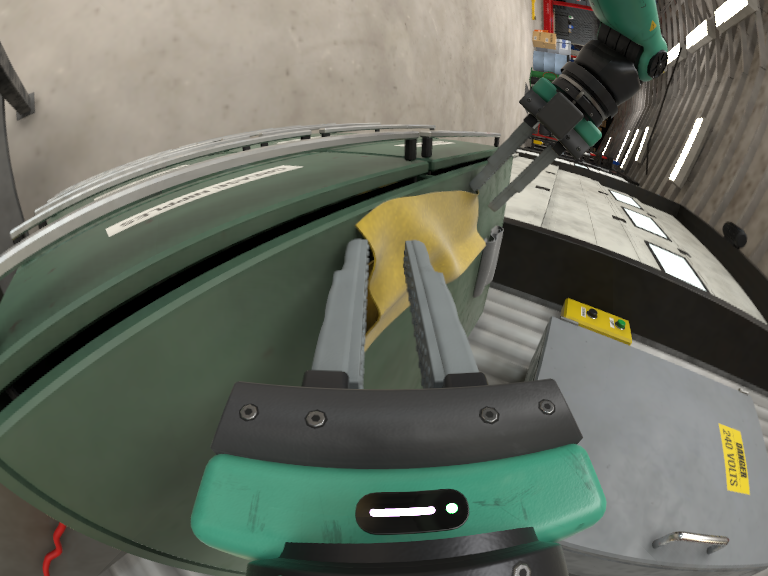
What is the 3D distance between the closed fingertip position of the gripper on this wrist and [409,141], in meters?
0.129

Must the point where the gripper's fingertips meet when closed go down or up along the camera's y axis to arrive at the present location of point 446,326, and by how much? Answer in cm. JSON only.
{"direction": "down", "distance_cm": 3.3}

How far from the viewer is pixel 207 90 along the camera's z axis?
0.712m

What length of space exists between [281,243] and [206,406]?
0.083 m

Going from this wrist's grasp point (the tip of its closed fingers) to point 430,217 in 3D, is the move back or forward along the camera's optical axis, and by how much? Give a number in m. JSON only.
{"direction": "forward", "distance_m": 0.069}

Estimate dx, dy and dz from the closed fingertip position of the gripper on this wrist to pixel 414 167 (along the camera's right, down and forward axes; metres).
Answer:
(0.025, -0.082, 0.065)

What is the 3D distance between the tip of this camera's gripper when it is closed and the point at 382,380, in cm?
15.5

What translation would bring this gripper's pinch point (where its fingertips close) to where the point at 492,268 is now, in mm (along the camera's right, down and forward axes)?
(204, -17, 359)

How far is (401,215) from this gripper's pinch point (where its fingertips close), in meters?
0.040

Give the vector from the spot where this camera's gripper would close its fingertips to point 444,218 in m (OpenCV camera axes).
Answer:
(0.057, -0.046, 0.102)

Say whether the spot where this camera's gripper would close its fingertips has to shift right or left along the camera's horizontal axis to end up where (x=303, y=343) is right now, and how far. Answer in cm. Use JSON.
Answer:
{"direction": "left", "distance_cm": 4.6}

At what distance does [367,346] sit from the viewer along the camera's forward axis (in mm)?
213

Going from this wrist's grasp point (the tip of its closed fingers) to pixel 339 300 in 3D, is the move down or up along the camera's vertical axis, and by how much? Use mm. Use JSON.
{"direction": "down", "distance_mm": 25}

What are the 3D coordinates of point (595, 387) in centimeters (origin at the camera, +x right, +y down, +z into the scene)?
(32.5, 15.3, 34.9)

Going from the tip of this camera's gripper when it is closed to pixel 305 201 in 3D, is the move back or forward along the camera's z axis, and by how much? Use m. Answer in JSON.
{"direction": "back", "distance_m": 0.019}

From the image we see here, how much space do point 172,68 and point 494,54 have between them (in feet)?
12.787

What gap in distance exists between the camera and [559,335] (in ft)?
1.482

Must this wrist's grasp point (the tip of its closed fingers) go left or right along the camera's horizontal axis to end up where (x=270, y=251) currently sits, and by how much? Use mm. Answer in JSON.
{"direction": "left", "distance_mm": 50}

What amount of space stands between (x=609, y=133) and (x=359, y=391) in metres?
17.125

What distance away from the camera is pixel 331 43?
40.48 inches
